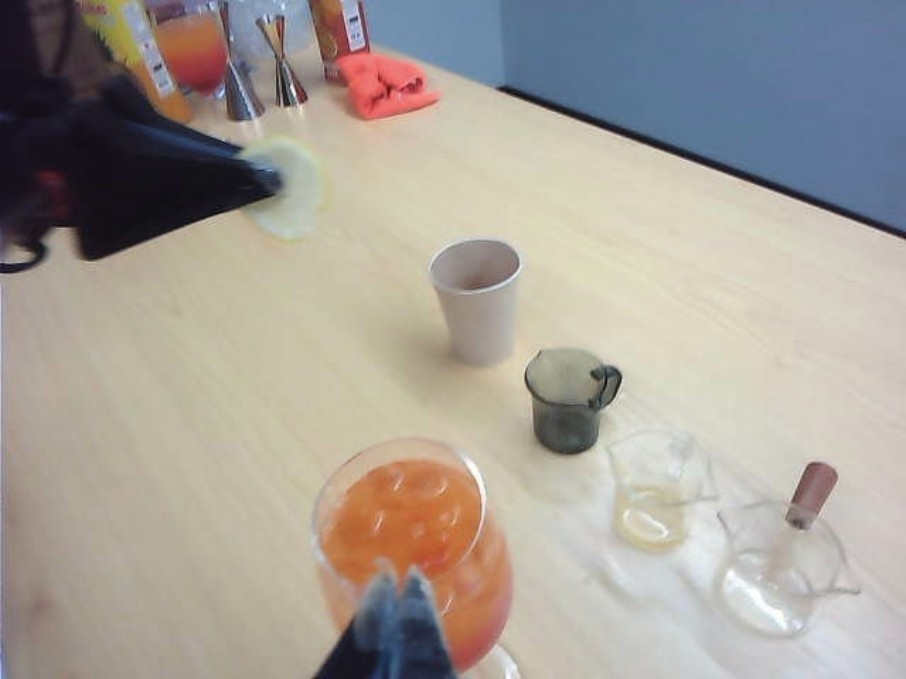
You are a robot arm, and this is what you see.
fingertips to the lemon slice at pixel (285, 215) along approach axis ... 8.5 in
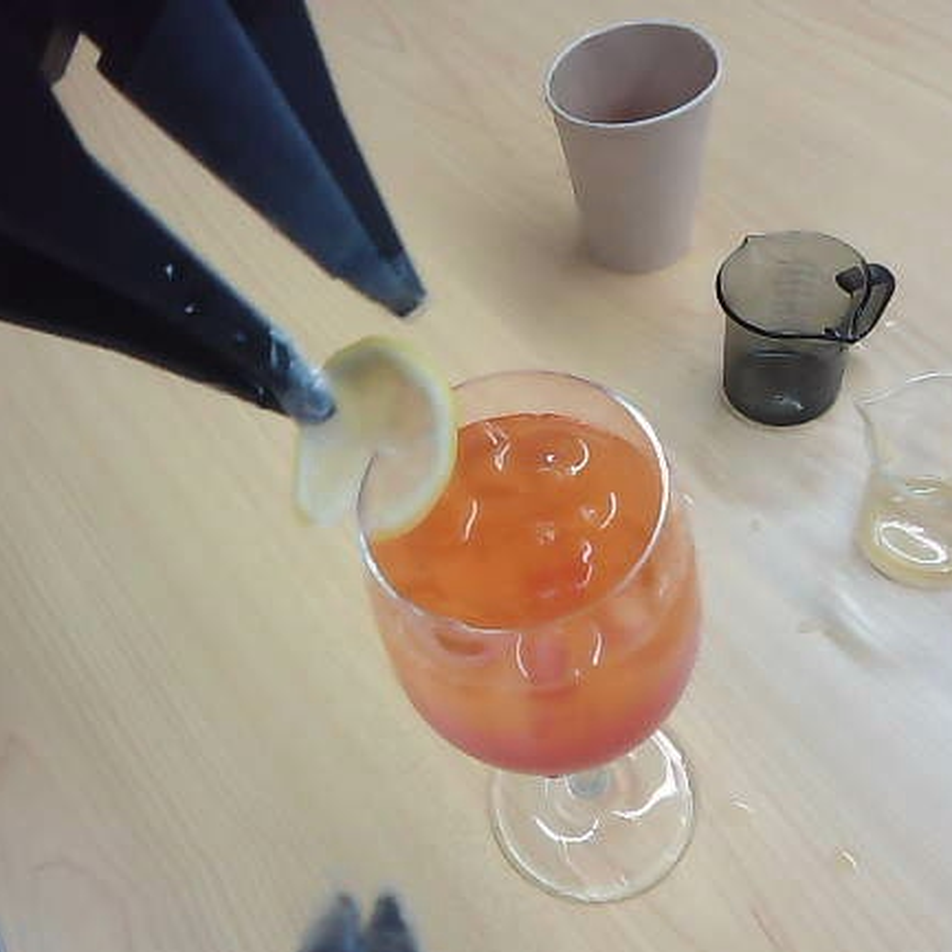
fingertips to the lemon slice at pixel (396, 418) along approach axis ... 5.0 in
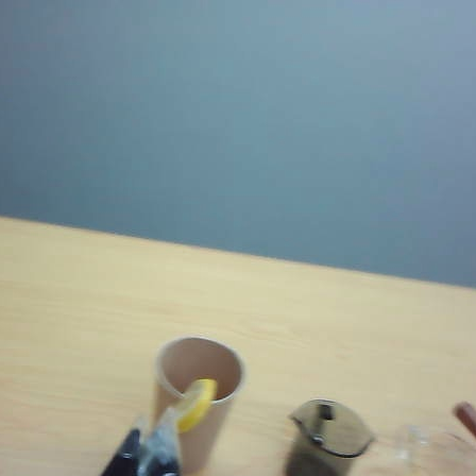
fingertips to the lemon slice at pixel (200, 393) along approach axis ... 7.3 in
